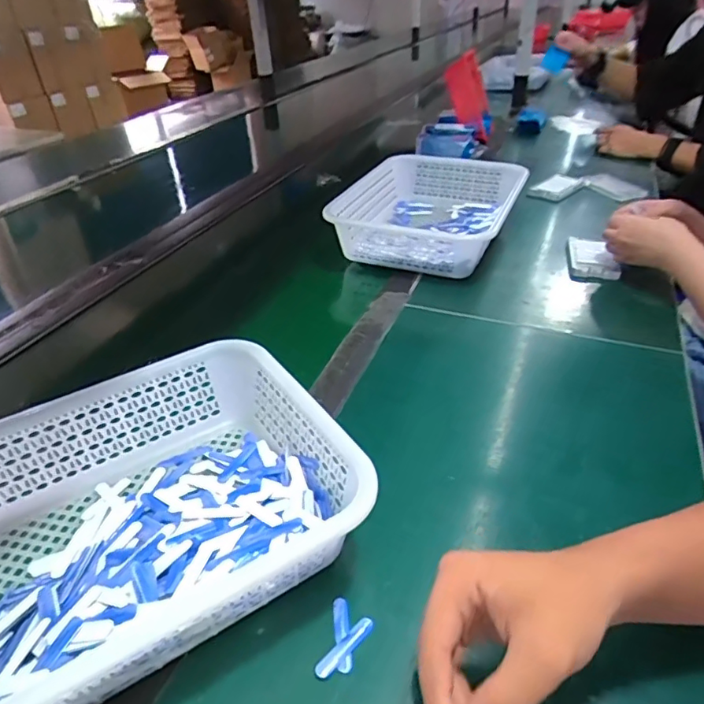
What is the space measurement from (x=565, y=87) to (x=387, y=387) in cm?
226.1

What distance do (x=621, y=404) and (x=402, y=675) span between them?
383 millimetres

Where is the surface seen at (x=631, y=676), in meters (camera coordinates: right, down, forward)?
(0.182, 0.211, 0.346)

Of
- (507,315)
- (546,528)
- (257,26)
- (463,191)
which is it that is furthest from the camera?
(257,26)

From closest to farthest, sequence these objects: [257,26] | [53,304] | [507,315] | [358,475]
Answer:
[358,475], [507,315], [53,304], [257,26]

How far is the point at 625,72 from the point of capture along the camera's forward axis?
170.4cm

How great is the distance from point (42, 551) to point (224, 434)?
0.185 metres

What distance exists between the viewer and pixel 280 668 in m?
0.356

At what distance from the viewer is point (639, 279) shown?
2.591 feet

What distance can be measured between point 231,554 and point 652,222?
0.735 meters

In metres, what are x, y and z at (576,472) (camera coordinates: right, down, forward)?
(0.207, 0.111, 0.492)

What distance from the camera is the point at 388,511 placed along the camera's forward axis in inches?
18.12

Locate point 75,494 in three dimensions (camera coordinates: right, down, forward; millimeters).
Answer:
(-254, 130, 488)

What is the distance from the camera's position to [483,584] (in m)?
0.285

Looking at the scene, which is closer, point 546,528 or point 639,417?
point 546,528

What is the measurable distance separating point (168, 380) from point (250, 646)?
256 mm

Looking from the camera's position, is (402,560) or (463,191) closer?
(402,560)

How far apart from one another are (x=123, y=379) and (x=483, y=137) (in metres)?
1.308

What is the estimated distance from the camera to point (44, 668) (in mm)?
334

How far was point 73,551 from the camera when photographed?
1.424ft

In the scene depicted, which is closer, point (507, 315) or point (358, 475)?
point (358, 475)

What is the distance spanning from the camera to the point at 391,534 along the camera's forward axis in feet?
1.445

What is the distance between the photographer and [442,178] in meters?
1.070
